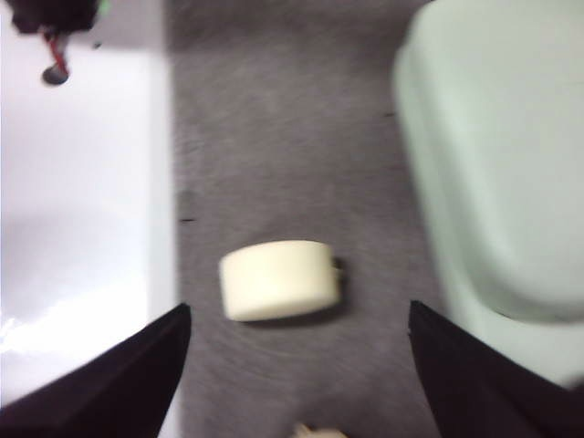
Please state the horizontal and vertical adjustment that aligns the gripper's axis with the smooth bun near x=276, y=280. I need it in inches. left by 0.5in, down by 1.3in
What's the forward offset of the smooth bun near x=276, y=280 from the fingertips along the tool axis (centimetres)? roughly 7.8cm
